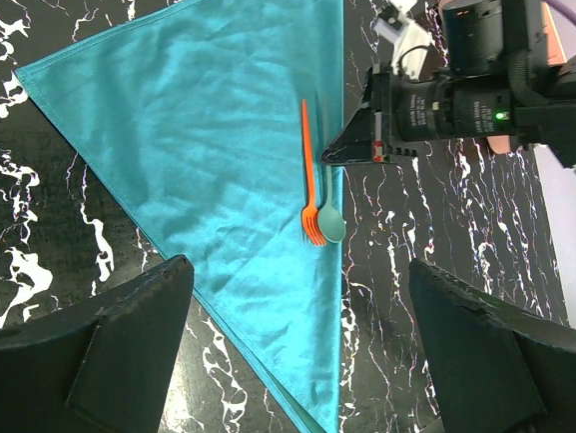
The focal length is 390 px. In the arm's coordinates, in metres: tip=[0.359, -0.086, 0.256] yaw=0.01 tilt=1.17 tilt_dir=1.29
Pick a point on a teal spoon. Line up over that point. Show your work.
Teal spoon: at (331, 226)
Spot straight below the gripper: (151, 281)
Error right in the picture ~ 0.197 m
Error up in the picture ~ 0.071 m
Picture right, in the arm's axes = (cos(yaw), sin(yaw)) = (cos(0.01), sin(0.01)) = (1.000, 0.010)
Picture up, in the arm's axes = (-sin(yaw), cos(yaw)) = (-0.010, 1.000)
Move = error right * picture right + error up * picture up = 0.197 * (1.000, 0.010) + 0.071 * (-0.010, 1.000) = (0.196, 0.073) m
Target = tip + move = (0.359, -0.086) + (0.196, 0.073) = (0.555, -0.013) m
Distance to move = sqrt(0.196**2 + 0.073**2) = 0.209 m
Lined up before moving (within 0.02 m)? 0.209 >= 0.02, so no
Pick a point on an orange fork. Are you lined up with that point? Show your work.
Orange fork: at (307, 176)
Spot straight below the gripper: (151, 281)
Error right in the picture ~ 0.163 m
Error up in the picture ~ 0.127 m
Picture right, in the arm's axes = (cos(yaw), sin(yaw)) = (cos(0.01), sin(0.01)) = (1.000, 0.010)
Picture up, in the arm's axes = (-sin(yaw), cos(yaw)) = (-0.010, 1.000)
Move = error right * picture right + error up * picture up = 0.163 * (1.000, 0.010) + 0.127 * (-0.010, 1.000) = (0.162, 0.129) m
Target = tip + move = (0.359, -0.086) + (0.162, 0.129) = (0.521, 0.043) m
Distance to move = sqrt(0.162**2 + 0.129**2) = 0.207 m
Lined up (within 0.02 m)? 0.207 >= 0.02, so no
